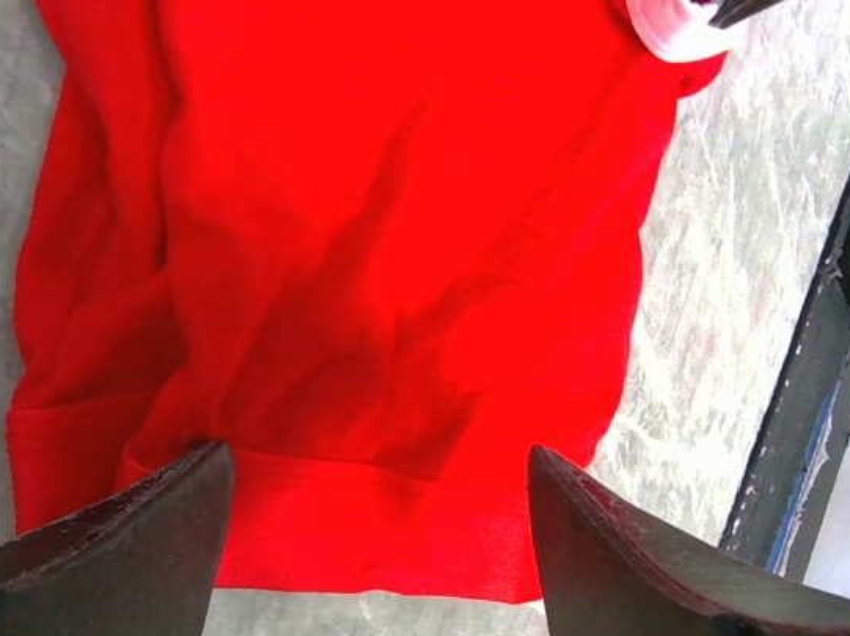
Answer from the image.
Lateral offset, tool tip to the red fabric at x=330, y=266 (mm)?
To be in line with the red fabric, the fingertips should slide 11 millimeters to the left.

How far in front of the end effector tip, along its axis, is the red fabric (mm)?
Moving straight along its axis, the tool tip reaches the level of the red fabric after 36 millimeters.

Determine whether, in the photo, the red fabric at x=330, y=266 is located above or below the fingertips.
In the photo, the red fabric at x=330, y=266 is above the fingertips.

